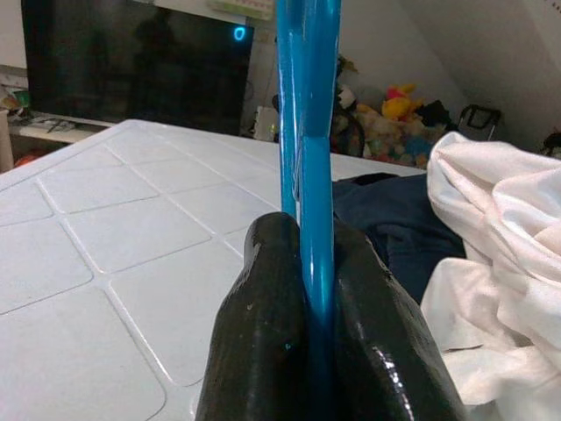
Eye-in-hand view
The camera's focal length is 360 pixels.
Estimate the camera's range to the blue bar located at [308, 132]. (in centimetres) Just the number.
7.7
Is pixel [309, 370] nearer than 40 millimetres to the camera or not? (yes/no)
no
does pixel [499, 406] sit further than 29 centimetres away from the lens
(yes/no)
no
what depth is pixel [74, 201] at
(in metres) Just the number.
0.339
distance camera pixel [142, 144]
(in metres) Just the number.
0.560
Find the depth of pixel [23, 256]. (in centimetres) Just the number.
24.8
